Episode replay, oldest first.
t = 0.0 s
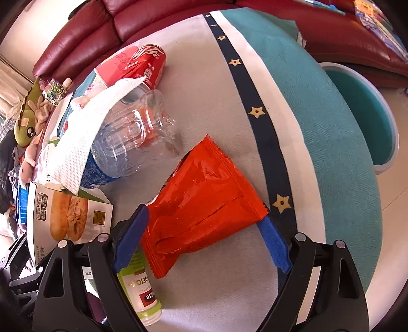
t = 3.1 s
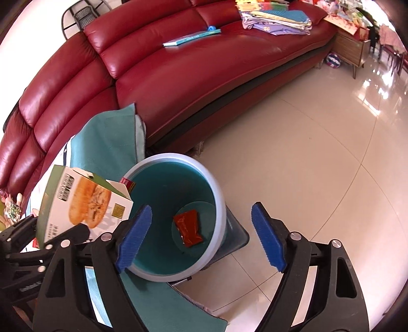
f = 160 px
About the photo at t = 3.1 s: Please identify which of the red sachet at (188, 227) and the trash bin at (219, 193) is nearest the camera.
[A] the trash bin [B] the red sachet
A
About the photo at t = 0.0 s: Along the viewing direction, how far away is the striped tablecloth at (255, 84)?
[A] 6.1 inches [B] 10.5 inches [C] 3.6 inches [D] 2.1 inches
A
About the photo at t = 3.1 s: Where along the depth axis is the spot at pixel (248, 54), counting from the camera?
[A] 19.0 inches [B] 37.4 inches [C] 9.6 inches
A
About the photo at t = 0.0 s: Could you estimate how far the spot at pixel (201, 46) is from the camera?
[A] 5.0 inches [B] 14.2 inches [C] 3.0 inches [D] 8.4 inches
D
